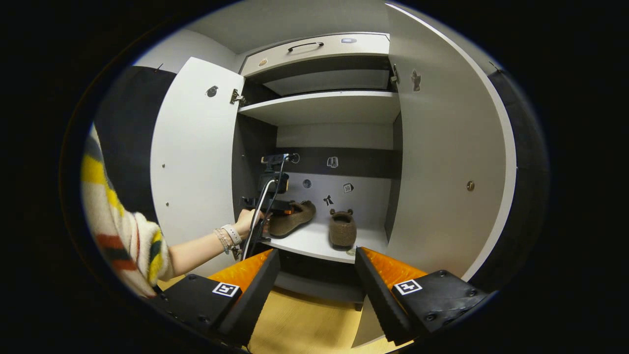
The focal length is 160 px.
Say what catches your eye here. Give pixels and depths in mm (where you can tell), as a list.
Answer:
- striped sleeve [123, 231]
- held shoe [297, 216]: 488 mm
- drawer [315, 49]
- shelf [309, 244]: 413 mm

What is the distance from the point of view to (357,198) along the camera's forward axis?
0.61 meters

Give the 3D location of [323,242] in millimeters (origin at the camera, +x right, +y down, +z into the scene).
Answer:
(23, 205, 430)

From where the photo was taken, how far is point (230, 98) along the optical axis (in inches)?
15.02

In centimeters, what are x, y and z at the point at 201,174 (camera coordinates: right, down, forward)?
(-30.7, -2.0, 33.9)

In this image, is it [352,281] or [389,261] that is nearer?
[389,261]

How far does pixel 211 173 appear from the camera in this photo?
0.37 meters

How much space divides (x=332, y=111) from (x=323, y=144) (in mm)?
199

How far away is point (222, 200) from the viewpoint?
41.6 cm

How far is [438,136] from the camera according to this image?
0.13 meters

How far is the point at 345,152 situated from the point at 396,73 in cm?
40.6

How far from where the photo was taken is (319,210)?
66.8 centimetres

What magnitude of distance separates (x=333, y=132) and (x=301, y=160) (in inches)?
7.60

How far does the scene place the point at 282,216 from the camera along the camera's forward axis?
17.45 inches

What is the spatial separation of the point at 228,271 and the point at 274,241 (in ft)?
1.14

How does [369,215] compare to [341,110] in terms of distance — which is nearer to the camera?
[341,110]

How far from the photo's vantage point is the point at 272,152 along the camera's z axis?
0.68 metres

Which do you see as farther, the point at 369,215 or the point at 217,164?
the point at 369,215
